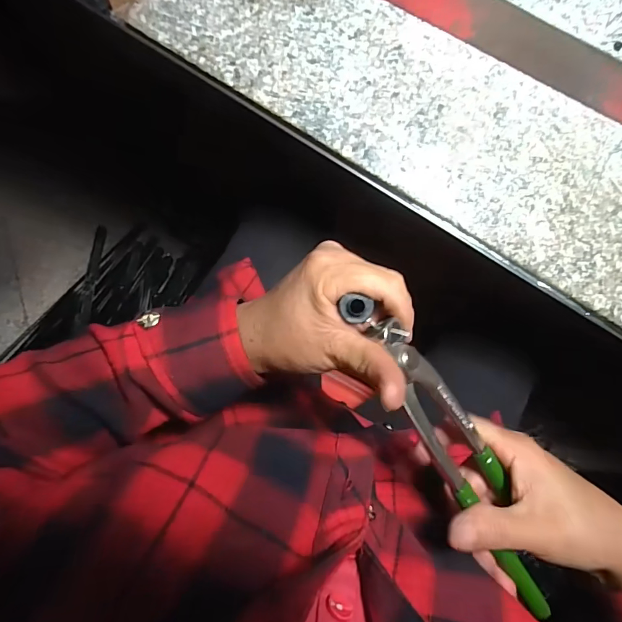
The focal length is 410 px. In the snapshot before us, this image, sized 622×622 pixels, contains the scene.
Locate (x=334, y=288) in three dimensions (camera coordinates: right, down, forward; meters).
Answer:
(0.014, -0.012, 0.217)

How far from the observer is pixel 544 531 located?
207 mm

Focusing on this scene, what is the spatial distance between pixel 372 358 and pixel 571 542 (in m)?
0.148

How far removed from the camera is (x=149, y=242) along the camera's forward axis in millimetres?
1088

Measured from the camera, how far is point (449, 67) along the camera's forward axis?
1.048 ft

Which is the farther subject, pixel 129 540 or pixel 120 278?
pixel 120 278

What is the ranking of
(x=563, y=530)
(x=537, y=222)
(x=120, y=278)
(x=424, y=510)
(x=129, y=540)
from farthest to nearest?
(x=120, y=278)
(x=537, y=222)
(x=424, y=510)
(x=563, y=530)
(x=129, y=540)

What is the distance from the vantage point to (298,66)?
317mm

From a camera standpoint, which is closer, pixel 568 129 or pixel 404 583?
pixel 404 583

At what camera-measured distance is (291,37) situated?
31.8cm

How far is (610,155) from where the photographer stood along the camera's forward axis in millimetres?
319

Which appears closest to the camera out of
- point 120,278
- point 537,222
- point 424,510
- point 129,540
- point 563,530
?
point 129,540

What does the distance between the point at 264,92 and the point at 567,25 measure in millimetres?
261

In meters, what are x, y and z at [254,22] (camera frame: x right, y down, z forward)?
(-0.041, -0.219, 0.319)

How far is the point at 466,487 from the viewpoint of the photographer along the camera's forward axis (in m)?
0.224

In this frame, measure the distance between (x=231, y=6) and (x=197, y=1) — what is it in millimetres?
25

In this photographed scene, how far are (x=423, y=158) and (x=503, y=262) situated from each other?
0.103 m

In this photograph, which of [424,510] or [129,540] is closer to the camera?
[129,540]

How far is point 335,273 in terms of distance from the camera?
0.217m

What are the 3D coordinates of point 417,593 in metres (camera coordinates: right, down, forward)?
(0.055, 0.144, 0.205)

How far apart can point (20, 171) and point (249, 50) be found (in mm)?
1056

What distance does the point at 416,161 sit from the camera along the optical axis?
1.026 ft

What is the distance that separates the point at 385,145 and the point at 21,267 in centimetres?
113.2
